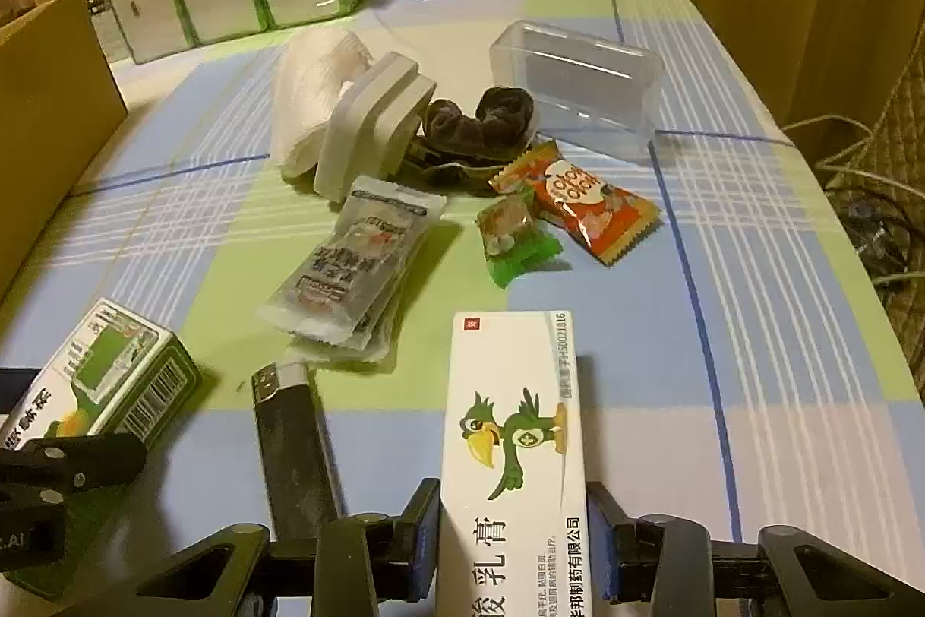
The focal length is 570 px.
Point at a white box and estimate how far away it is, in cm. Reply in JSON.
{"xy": [515, 533], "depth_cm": 13.0}
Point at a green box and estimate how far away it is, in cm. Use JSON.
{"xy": [123, 371], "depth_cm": 17.6}
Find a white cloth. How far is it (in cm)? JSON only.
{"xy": [321, 60], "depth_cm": 24.5}
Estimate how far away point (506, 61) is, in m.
0.267
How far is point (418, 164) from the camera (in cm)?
25.9
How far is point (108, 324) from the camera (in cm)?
18.9
